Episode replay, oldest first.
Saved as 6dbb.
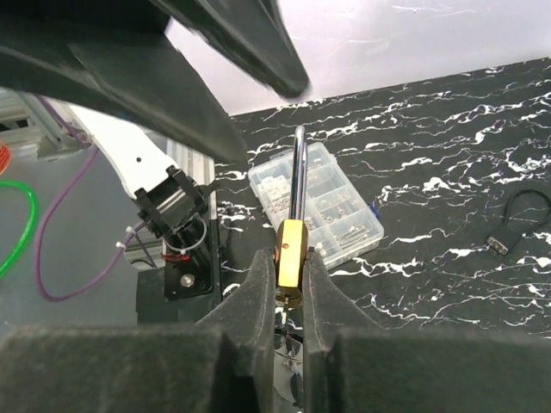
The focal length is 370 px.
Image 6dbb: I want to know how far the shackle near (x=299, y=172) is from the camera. It's about 15.0 centimeters away.
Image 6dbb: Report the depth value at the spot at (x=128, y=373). That's 3.1 centimeters.
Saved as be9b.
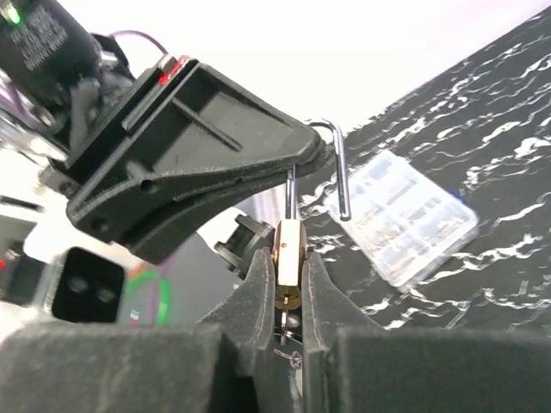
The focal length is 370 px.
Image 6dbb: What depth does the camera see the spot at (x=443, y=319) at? 46.8 centimeters from the camera.
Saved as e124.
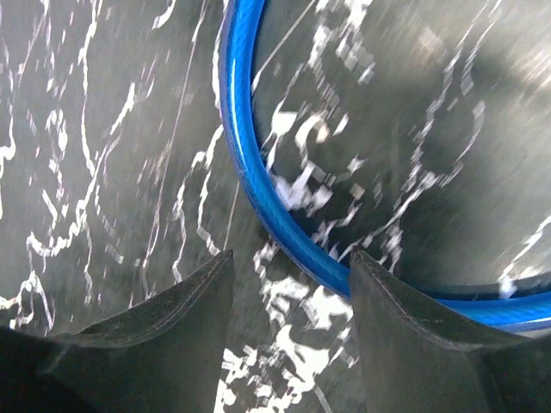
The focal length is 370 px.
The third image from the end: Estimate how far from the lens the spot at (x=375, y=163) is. Somewhere near 63.3 centimeters.
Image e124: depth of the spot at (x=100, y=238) Maybe 21.8 centimeters.
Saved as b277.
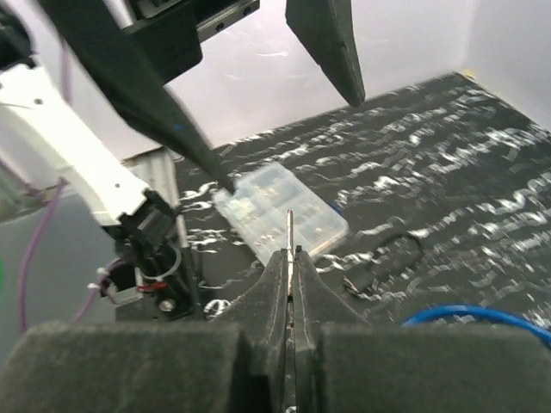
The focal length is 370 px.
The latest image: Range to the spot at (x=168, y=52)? Maybe 20.0 centimeters.
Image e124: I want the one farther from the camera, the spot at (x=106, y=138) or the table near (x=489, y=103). I think the spot at (x=106, y=138).
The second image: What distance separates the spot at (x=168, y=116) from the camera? Close to 18.2 centimeters.
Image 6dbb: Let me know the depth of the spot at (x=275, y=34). I'd estimate 12.2 centimeters.
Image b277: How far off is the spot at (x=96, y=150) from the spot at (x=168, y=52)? About 29.1 centimeters, straight-line.
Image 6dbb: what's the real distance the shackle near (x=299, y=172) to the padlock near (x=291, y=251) That's roughly 3.7 centimeters.
